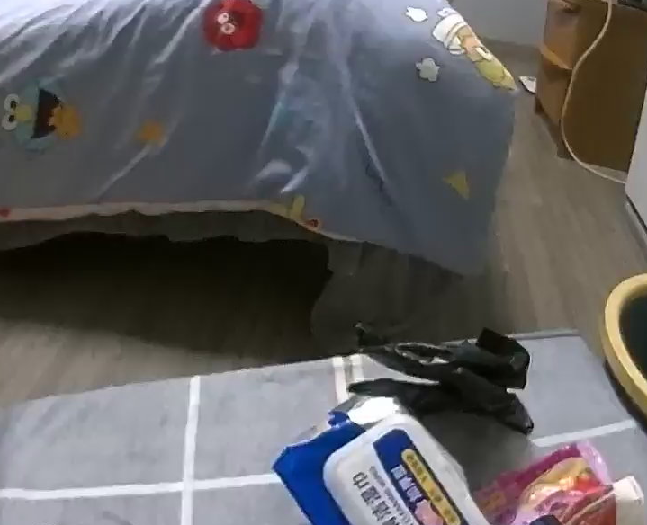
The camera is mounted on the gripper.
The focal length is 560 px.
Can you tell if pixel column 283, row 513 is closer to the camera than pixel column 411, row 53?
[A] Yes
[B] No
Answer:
[A]
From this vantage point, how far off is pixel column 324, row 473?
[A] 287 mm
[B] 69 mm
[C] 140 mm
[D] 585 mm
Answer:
[A]
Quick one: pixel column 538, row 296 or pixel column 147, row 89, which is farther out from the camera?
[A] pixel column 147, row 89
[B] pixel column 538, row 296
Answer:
[B]
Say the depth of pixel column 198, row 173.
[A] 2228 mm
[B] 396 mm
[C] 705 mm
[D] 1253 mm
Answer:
[C]
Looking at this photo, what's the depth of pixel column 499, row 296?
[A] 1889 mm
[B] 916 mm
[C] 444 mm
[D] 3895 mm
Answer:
[B]
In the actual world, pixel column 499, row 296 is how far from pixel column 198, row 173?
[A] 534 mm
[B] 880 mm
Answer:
[A]
